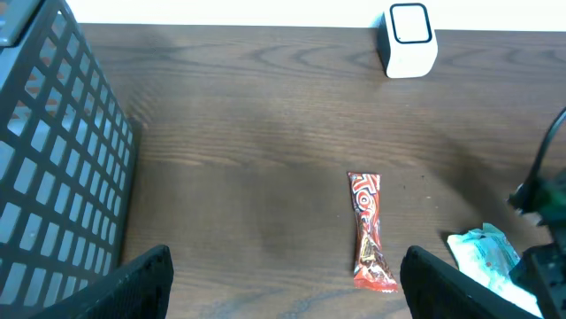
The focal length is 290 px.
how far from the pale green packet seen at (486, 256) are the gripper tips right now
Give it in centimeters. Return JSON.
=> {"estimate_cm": 40.0}
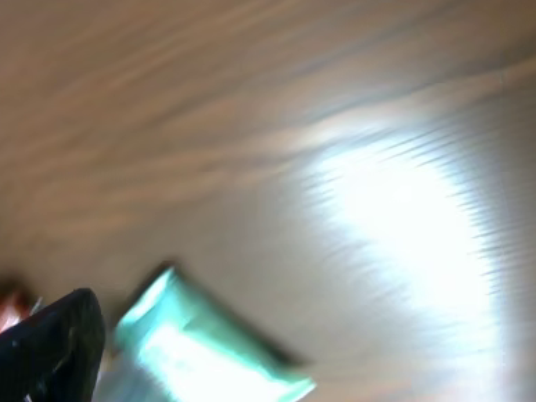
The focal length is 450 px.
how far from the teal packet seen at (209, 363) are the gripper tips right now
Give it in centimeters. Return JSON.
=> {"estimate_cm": 23.5}
